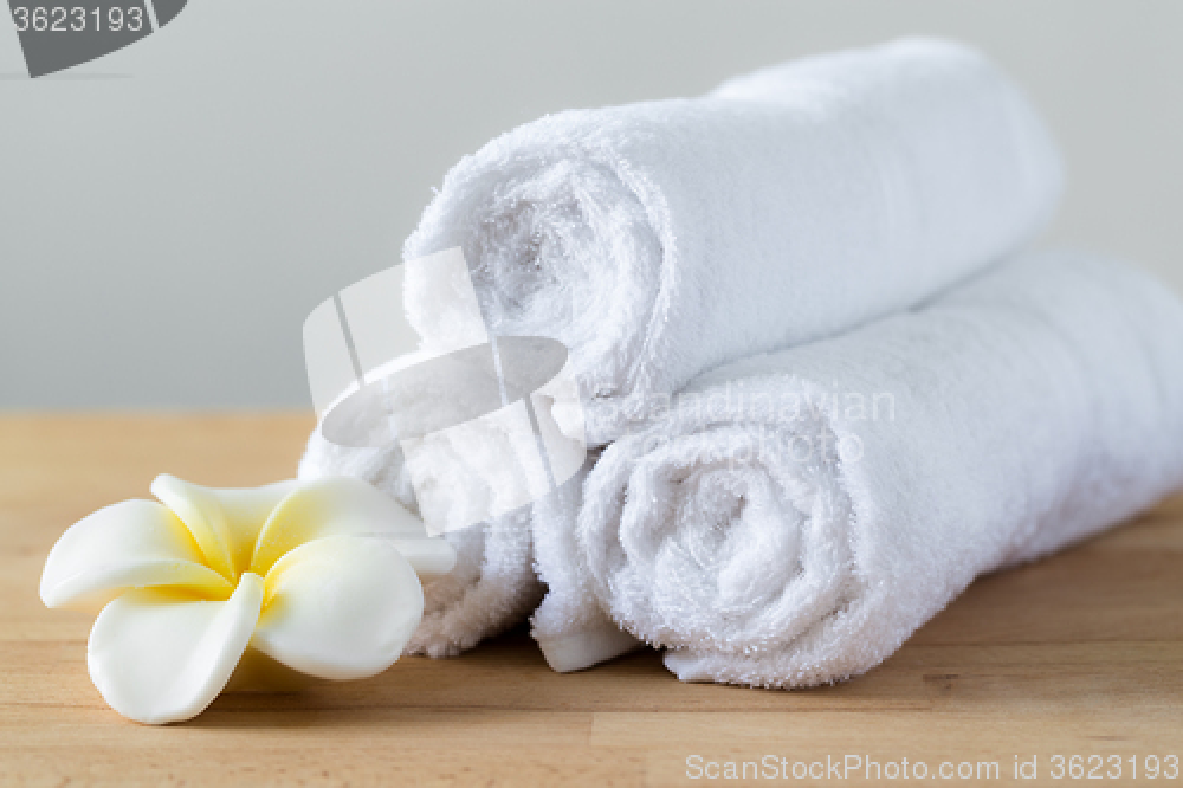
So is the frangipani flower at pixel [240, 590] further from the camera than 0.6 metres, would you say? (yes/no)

no

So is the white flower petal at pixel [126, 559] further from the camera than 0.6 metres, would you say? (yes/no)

no

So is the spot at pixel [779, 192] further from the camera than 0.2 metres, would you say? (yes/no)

yes

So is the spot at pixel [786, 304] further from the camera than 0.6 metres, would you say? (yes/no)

no

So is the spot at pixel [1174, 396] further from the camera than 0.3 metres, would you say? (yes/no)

yes

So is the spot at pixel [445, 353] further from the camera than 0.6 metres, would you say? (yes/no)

no

